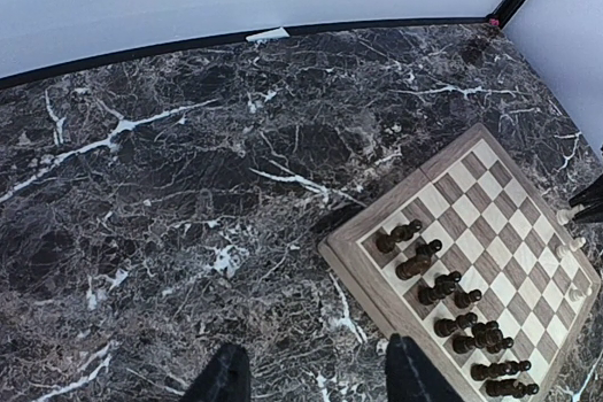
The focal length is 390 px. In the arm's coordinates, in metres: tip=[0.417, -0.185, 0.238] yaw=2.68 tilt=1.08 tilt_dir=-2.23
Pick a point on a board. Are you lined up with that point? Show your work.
Board: at (473, 199)
Spot straight below the gripper: (219, 380)
Gap right in the image ≈ 0.258 m
Gap up in the image ≈ 0.186 m
Image right, in the arm's axes = (cos(yaw), sin(yaw)) = (cos(2.68), sin(2.68)) = (-0.895, 0.445)
Image up, in the arm's axes = (-sin(yaw), cos(yaw)) = (-0.445, -0.895)
Move = gap right · image right + gap up · image up = 0.258 · (-0.895, 0.445) + 0.186 · (-0.445, -0.895) = (-0.314, -0.052) m
Target = tip + move = (0.417, -0.185) + (-0.314, -0.052) = (0.103, -0.237) m
Length of the move = √((-0.314)² + (-0.052)²) = 0.318 m
Lined up (within 0.02 m)? 0.318 ≥ 0.02, so no
